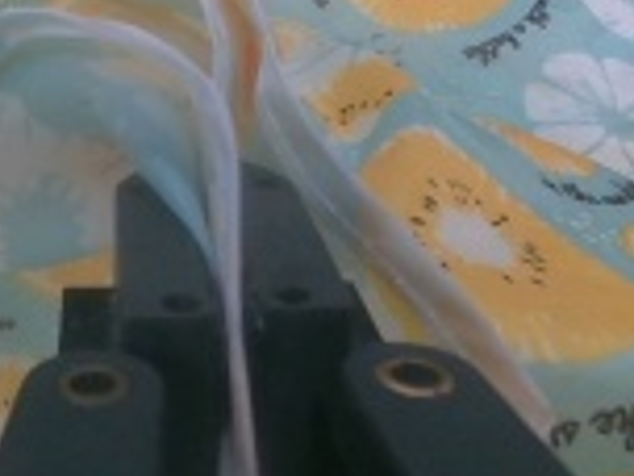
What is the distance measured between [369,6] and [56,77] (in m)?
0.12

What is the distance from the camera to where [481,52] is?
0.24m

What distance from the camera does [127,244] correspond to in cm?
9.2

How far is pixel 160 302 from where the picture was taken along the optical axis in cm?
8.3

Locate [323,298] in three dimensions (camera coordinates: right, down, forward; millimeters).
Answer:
(0, 5, 85)

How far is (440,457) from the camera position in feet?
0.22

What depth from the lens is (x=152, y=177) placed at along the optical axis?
0.11 meters

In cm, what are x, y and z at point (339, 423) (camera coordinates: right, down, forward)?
(0.1, 1.5, 7.4)

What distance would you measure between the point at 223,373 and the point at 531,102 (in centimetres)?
16.4

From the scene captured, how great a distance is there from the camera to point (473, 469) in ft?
0.21

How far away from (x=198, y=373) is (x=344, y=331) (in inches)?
0.53

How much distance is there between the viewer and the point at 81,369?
7.2 cm

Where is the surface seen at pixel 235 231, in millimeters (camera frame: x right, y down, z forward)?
(-9, -1, 95)

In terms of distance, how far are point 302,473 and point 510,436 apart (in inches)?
0.84

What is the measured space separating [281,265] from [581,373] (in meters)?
0.09

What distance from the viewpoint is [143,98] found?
0.417ft

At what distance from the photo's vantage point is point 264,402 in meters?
0.08
